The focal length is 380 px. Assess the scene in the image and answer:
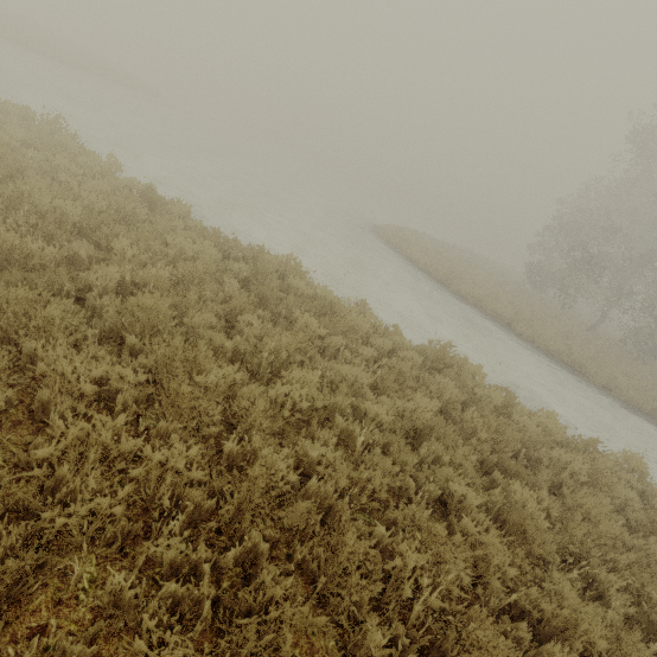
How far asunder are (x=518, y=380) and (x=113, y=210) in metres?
11.7

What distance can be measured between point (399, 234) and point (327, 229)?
688 centimetres

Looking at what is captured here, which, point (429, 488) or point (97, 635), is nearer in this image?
point (97, 635)

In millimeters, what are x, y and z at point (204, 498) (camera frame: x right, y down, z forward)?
(-1057, 1443, 3180)

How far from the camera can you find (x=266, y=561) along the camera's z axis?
3.32 meters

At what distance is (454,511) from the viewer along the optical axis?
15.4ft

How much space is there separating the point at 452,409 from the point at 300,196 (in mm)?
20476

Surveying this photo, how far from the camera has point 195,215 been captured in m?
11.1

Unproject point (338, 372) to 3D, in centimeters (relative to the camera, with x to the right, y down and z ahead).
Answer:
(15, 71, 613)

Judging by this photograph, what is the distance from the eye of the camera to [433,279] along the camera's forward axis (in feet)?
63.7

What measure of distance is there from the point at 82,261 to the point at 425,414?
18.5ft

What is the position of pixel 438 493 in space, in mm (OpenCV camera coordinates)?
(1371, 2078, 4825)

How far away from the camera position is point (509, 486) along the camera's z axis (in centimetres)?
551

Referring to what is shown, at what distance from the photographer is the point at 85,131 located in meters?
14.5

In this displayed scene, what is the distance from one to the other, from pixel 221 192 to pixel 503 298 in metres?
15.1

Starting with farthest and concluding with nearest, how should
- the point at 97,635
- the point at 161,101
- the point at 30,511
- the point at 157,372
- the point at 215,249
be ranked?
the point at 161,101, the point at 215,249, the point at 157,372, the point at 30,511, the point at 97,635

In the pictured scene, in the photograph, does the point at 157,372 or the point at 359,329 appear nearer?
the point at 157,372

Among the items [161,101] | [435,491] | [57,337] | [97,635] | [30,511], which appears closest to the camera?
[97,635]

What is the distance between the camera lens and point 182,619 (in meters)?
2.68

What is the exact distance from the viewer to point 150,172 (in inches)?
530

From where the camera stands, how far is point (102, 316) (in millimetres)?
4983

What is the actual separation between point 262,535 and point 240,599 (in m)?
0.69

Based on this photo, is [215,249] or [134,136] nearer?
[215,249]
